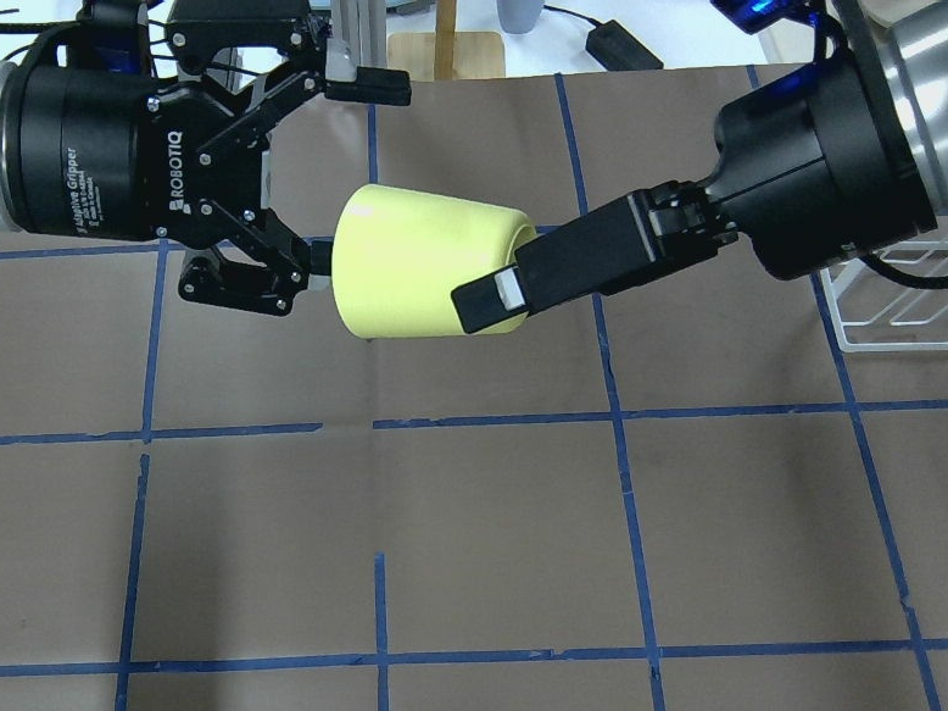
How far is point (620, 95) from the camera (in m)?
1.045
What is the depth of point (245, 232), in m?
0.408
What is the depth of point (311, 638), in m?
0.798
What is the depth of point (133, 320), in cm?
95.2
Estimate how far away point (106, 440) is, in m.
0.897
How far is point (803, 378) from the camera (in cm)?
87.5
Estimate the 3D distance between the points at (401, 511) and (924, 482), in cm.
51.0
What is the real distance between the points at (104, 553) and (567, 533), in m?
0.455
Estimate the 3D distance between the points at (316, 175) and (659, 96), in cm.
43.1
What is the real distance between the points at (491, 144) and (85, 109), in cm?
75.9
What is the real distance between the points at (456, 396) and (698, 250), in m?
0.550
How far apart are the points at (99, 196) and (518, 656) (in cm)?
57.0
